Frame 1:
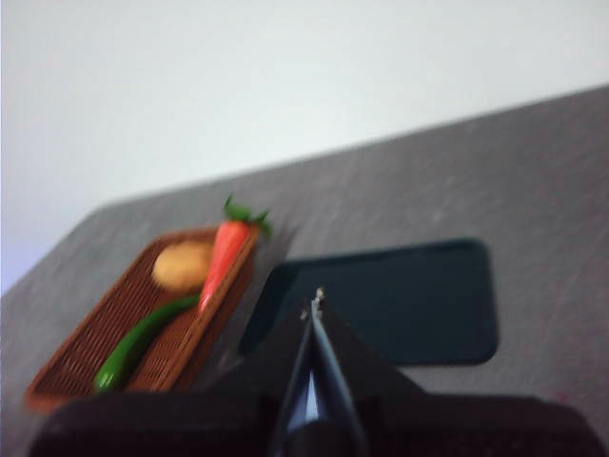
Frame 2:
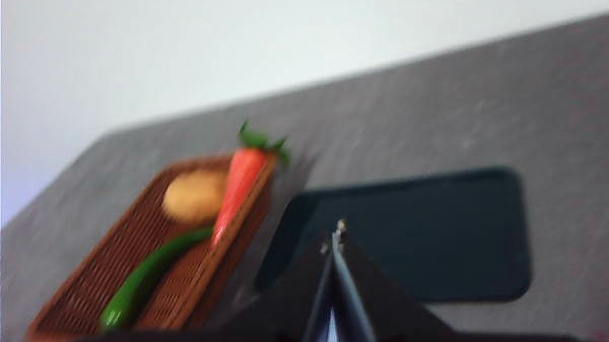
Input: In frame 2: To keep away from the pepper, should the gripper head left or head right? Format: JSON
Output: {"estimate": "right"}
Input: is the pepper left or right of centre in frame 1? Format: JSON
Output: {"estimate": "left"}
